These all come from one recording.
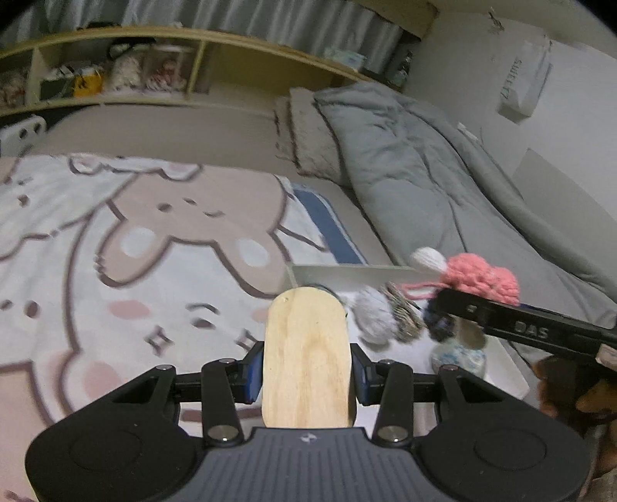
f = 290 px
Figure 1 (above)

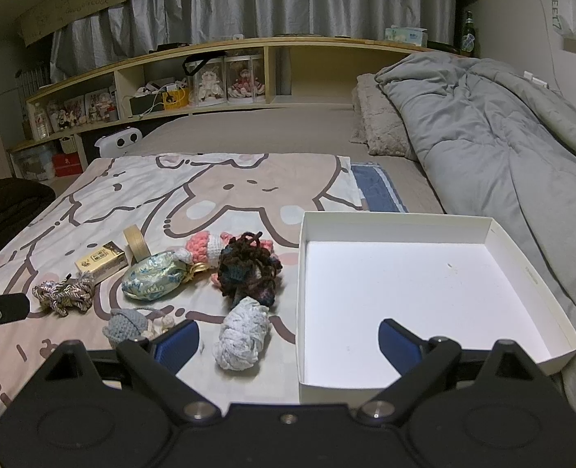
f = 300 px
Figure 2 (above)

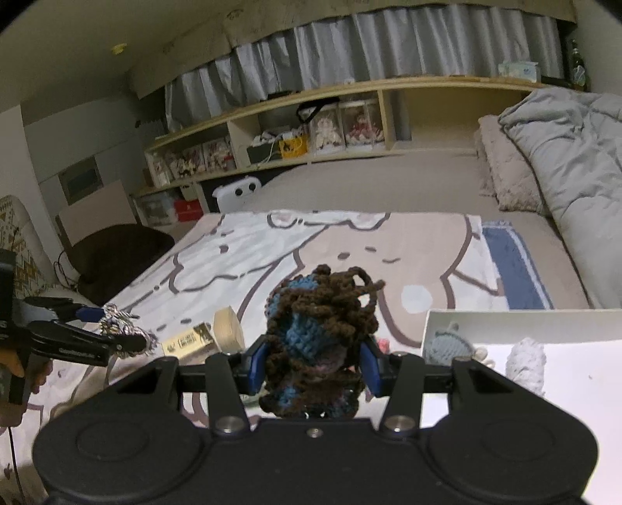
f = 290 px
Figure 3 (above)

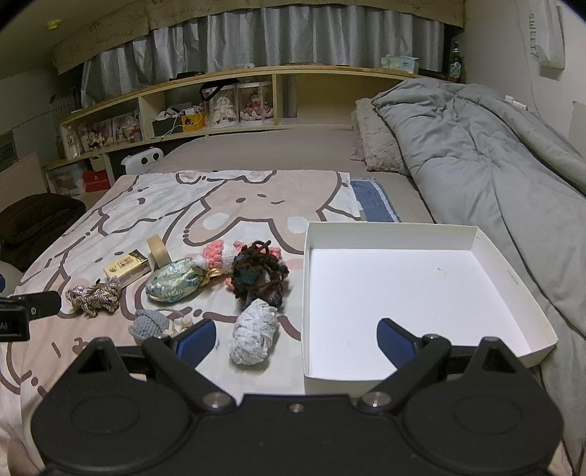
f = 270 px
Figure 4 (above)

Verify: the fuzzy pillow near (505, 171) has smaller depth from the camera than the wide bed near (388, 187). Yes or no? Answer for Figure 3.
yes
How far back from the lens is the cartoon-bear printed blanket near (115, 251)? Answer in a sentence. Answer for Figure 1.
From the lens, the cartoon-bear printed blanket near (115, 251) is about 31 centimetres away.
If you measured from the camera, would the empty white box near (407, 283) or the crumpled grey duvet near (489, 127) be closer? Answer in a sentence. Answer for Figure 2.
For the empty white box near (407, 283) versus the crumpled grey duvet near (489, 127), closer to the camera is the empty white box.
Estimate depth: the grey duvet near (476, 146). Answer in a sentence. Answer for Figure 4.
Relative to the camera, the grey duvet near (476, 146) sits at a depth of 58 centimetres.
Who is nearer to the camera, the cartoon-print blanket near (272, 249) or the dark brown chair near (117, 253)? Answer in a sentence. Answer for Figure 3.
Looking at the cartoon-print blanket near (272, 249) and the dark brown chair near (117, 253), the camera sits closer to the cartoon-print blanket.
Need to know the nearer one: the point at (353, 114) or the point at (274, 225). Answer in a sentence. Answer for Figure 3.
Of the point at (353, 114) and the point at (274, 225), the lower depth value goes to the point at (274, 225).
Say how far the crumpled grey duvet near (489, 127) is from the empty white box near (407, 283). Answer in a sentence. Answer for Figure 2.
Going straight from the crumpled grey duvet near (489, 127) to the empty white box near (407, 283) covers 52 centimetres.
